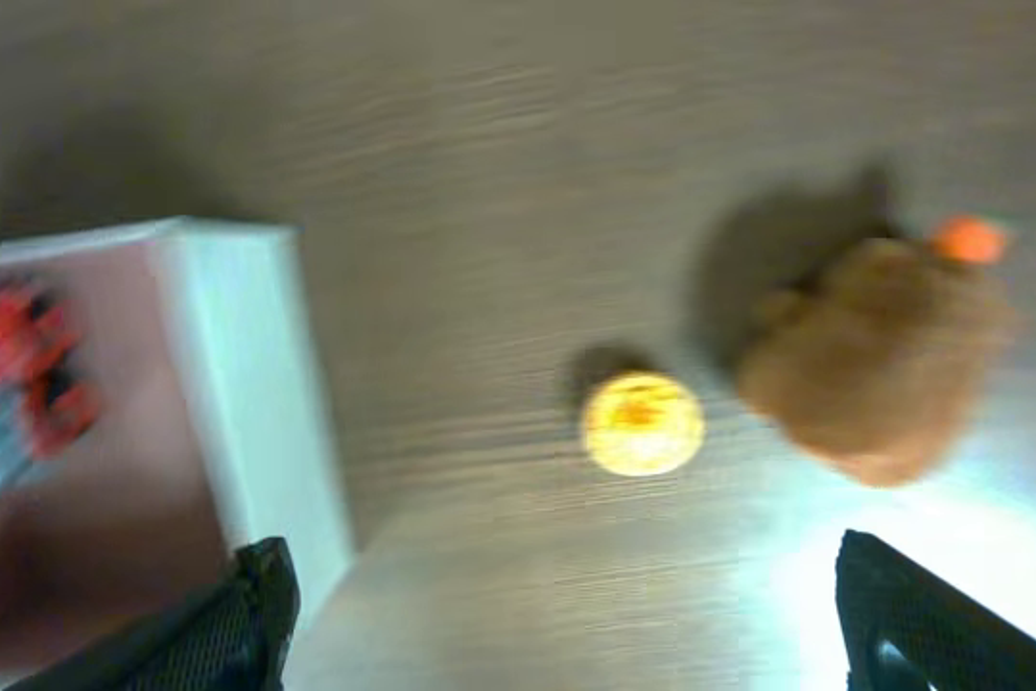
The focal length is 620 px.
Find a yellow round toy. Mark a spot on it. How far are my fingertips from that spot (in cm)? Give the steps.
Where the fingertips would meet: pixel (547, 572), depth ≈ 9.5 cm
Yellow round toy: pixel (641, 432), depth ≈ 31.3 cm
Forward = object depth - fingertip depth = 31.3 - 9.5 = 21.8 cm
Right of the fingertips ≈ 4.7 cm
Down from the fingertips ≈ 1.0 cm
Total distance = sqrt(forward^2 + right^2 + down^2) = sqrt(21.8^2 + 4.7^2 + 1.0^2) = 22.3 cm
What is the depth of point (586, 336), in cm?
33.0
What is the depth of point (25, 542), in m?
0.36
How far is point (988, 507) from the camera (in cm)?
33.1
